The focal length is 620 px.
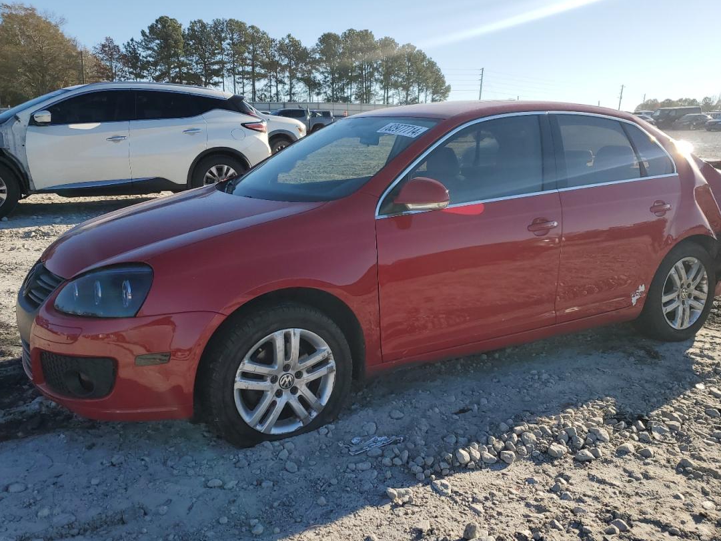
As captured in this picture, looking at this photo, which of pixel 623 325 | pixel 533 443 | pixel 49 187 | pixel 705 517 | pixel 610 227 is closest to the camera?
pixel 705 517

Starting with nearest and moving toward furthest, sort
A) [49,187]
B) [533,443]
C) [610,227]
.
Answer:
[533,443], [610,227], [49,187]

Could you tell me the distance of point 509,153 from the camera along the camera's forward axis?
381 centimetres

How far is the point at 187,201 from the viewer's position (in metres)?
3.91

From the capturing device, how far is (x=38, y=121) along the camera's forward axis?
858 centimetres

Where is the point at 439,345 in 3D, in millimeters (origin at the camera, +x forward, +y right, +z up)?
(3542, 457, -429)

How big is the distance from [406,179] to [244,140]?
670 cm

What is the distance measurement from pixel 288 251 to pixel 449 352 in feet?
3.88

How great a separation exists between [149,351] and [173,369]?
14cm

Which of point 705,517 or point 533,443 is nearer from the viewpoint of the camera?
point 705,517

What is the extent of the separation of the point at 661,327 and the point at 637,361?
0.38m

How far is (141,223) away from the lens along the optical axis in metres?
3.51

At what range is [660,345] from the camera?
4.50 m

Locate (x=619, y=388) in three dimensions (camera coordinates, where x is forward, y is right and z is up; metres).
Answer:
(3.83, 1.63, -0.74)

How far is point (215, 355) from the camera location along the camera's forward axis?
9.68 feet

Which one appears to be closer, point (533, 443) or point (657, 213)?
point (533, 443)

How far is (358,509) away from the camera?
2689 millimetres

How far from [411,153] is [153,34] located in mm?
75633

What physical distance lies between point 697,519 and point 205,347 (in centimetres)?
231

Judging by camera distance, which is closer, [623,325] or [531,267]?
[531,267]

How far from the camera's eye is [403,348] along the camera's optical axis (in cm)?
343

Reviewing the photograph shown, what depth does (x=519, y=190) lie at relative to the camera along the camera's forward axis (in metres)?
3.73

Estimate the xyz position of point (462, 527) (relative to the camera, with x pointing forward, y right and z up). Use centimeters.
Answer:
(253, 42, -106)
